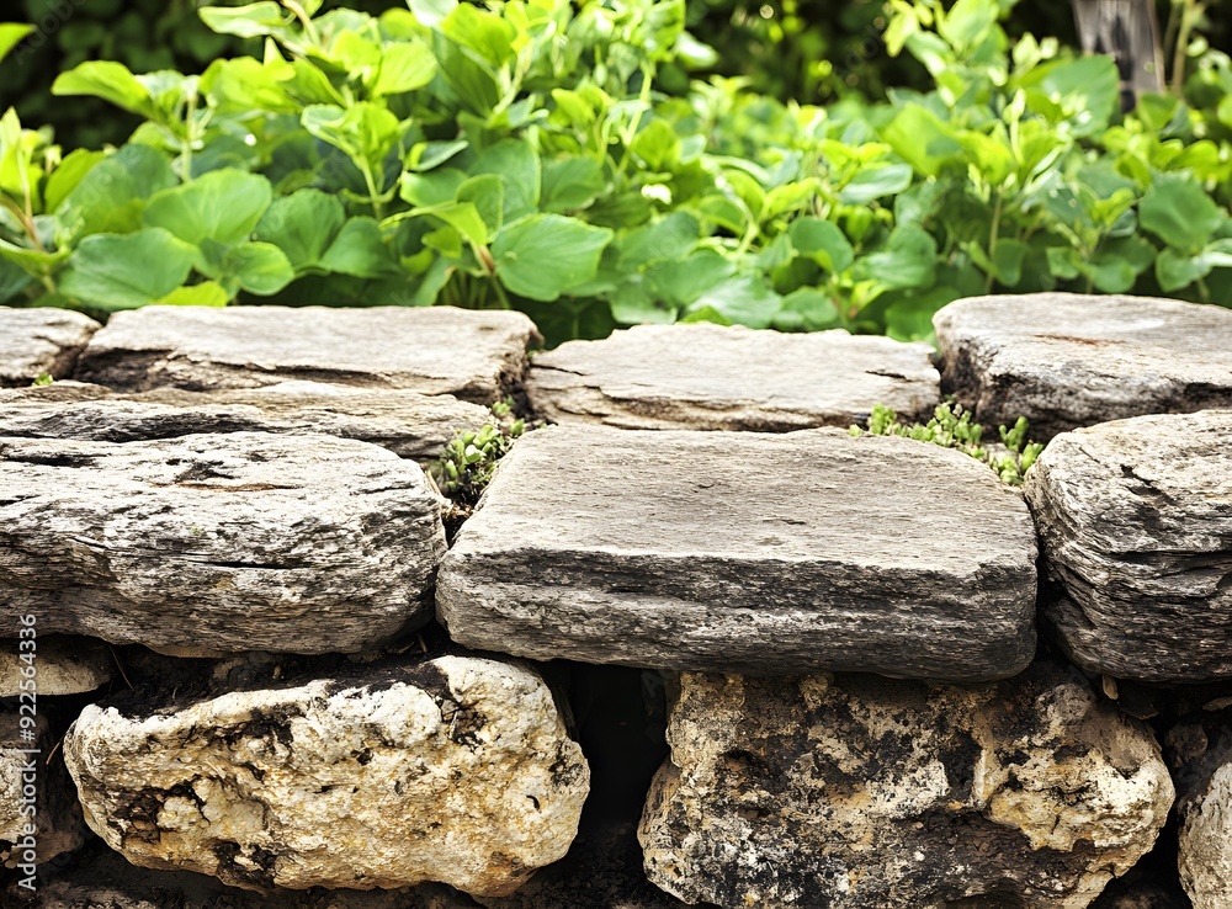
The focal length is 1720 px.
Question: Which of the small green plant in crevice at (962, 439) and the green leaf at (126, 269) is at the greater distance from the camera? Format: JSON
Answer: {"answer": "green leaf"}

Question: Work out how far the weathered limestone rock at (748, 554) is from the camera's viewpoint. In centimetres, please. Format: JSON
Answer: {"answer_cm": 97.7}

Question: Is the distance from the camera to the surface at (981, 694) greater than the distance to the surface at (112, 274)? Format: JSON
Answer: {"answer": false}

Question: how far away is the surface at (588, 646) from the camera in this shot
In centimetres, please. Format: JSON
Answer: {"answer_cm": 100.6}

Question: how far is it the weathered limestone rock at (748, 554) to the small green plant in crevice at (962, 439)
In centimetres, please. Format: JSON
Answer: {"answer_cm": 24.1}

